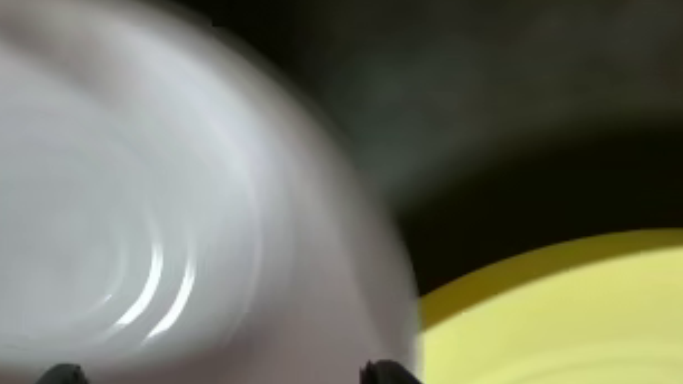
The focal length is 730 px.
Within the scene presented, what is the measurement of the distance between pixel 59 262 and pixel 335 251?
0.173ft

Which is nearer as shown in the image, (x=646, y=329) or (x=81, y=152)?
(x=81, y=152)

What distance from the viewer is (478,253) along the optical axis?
15.6 cm

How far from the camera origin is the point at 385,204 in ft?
0.48

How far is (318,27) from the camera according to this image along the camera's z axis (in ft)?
0.42

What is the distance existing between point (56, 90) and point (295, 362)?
0.07m

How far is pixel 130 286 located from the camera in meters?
0.14

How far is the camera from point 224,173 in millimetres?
131

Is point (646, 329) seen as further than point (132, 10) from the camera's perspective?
Yes

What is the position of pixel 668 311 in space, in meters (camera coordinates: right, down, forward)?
(0.066, 0.024, 0.165)

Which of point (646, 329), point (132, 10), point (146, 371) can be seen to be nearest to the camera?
point (132, 10)

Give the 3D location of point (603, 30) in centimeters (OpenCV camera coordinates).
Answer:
(4.7, -3.0, 13.9)

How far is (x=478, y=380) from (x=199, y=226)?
0.07 metres

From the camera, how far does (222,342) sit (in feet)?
0.48

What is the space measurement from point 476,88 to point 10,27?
0.08m

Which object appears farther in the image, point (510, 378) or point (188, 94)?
point (510, 378)

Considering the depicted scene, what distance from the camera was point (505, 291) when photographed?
0.487 feet

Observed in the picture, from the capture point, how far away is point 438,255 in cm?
15.5

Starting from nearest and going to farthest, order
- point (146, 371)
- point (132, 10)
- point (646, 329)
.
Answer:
point (132, 10), point (146, 371), point (646, 329)

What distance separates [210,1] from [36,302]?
0.07 meters

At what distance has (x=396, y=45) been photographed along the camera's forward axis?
0.436 feet

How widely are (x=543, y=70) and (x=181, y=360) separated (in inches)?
3.51

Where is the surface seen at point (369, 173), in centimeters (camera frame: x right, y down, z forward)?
(0.5, -0.4, 14.3)
